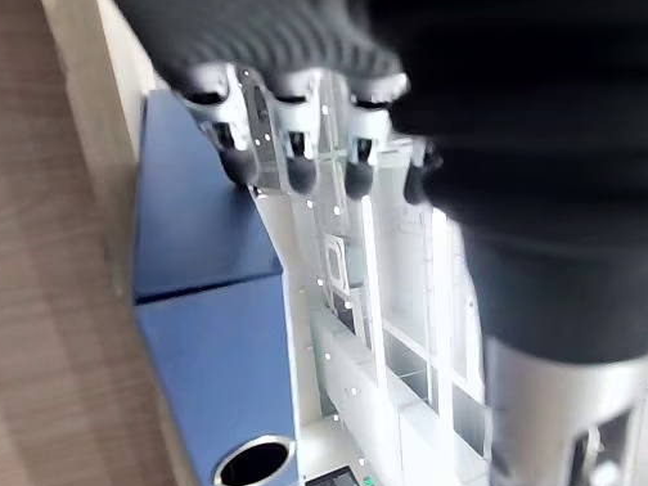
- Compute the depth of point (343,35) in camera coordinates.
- It's 0.070 meters away.
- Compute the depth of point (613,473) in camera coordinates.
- It's 0.070 meters away.
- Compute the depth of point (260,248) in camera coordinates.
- It's 0.114 meters away.
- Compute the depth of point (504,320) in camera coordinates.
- It's 0.063 meters away.
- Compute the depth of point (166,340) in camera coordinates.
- It's 0.099 meters away.
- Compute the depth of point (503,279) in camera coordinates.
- It's 0.062 meters away.
